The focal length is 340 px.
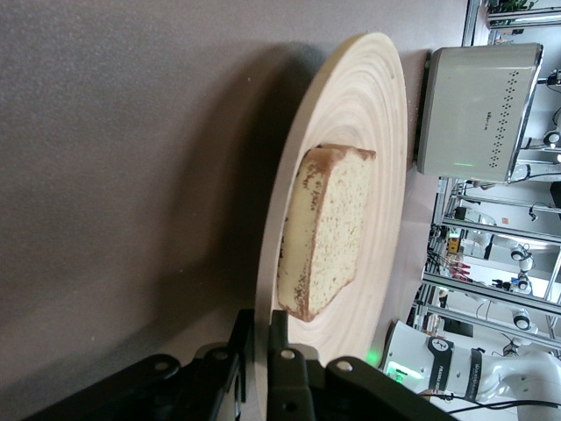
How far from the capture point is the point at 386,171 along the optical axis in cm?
33.5

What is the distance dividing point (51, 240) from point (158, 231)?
0.042 metres

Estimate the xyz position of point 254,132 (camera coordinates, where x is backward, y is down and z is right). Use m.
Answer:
(-0.188, -0.045, -0.016)

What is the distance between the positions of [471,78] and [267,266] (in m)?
0.635

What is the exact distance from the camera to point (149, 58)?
0.402 feet

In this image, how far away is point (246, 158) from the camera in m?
0.186

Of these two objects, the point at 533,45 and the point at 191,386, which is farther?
the point at 533,45

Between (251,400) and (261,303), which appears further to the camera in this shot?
(251,400)

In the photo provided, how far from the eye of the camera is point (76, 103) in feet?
0.339

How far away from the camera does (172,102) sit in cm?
13.5

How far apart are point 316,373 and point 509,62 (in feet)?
2.160

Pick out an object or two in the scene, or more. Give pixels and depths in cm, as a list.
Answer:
- toast (337, 228): 20.2 cm
- plate (368, 132): 28.3 cm

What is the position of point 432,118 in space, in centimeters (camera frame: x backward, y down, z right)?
(-65.7, -18.6, 29.0)

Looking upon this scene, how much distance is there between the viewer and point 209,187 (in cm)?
16.4

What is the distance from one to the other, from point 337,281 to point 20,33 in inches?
7.83

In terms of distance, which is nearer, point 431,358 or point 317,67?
point 317,67

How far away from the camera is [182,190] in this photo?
149mm

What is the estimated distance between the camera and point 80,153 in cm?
10.7
